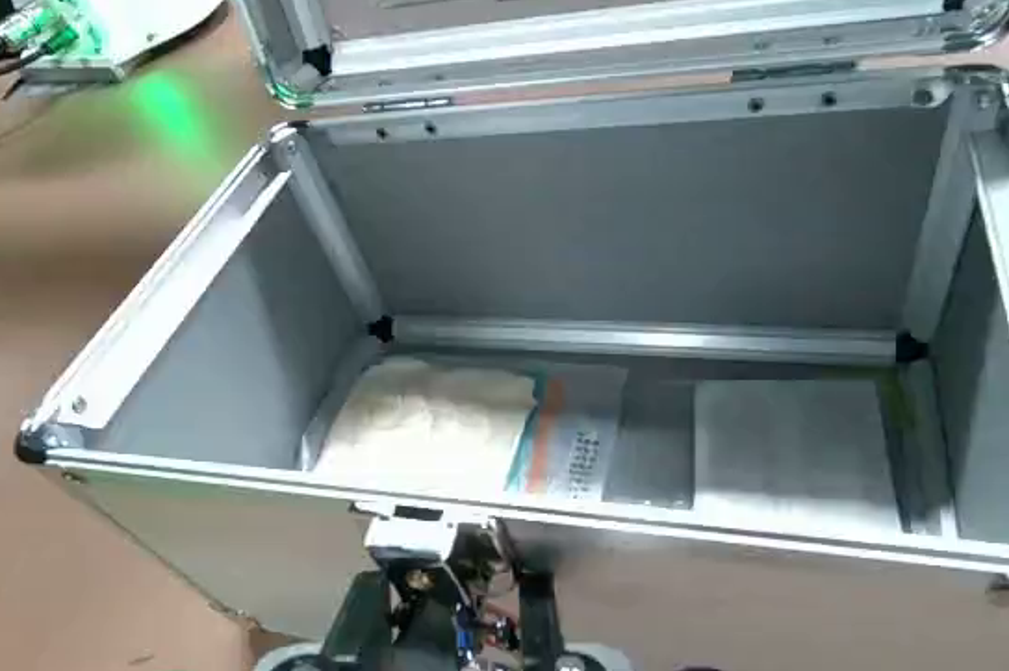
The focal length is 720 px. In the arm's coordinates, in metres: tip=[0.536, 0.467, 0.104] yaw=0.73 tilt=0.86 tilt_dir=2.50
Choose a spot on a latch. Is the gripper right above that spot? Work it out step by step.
Latch: pixel (438, 544)
Where the gripper would land: (458, 604)
Error right in the image ≈ 0.003 m
Error up in the image ≈ 0.002 m
Image right, in the arm's axes = (cos(yaw), sin(yaw)) = (cos(0.73), sin(0.73)) = (0.745, 0.667)
Image up, in the arm's axes = (-sin(yaw), cos(yaw)) = (-0.667, 0.745)
Move = error right × image right + error up × image up = 0.003 × (0.745, 0.667) + 0.002 × (-0.667, 0.745) = (0.001, 0.003) m
Target = tip + move = (0.536, 0.467) + (0.001, 0.003) = (0.537, 0.470) m
Length of the move = √(0.001² + 0.003²) = 0.003 m
Lined up (within 0.02 m)? 0.003 < 0.02, so yes
